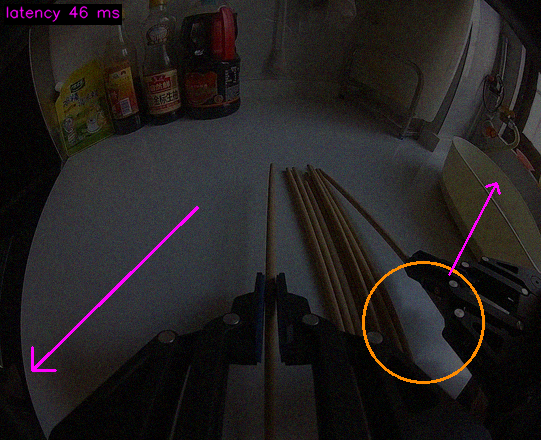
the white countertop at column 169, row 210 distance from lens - 18.7 cm
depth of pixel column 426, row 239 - 18.7 cm
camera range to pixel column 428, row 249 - 17.9 cm
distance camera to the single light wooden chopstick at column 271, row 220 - 15.9 cm
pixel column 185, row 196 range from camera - 20.0 cm
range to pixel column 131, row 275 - 14.3 cm
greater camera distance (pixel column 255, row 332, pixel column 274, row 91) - pixel column 274, row 91
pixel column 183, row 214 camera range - 18.5 cm
